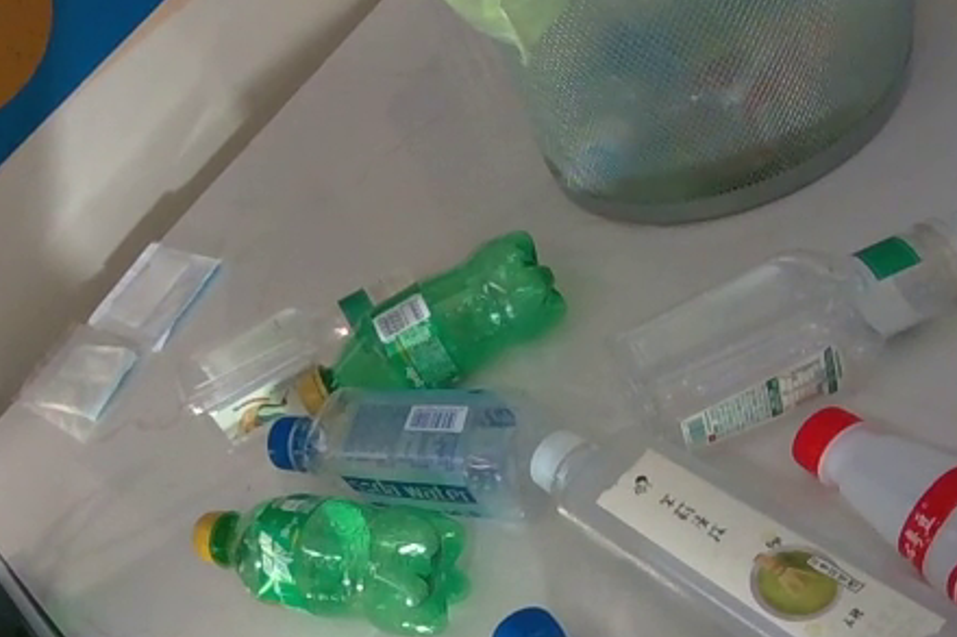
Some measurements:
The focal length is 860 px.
Asked to hand over the left-hand one of the two as seen in the picture, which would you give, the blue cap at pixel column 529, row 629 or the green bottle at pixel column 327, row 557?
Answer: The green bottle
If this photo were flipped left-to-right, would the green bottle at pixel column 327, row 557 appear to the left or right of the blue cap at pixel column 529, row 629?
Answer: Right
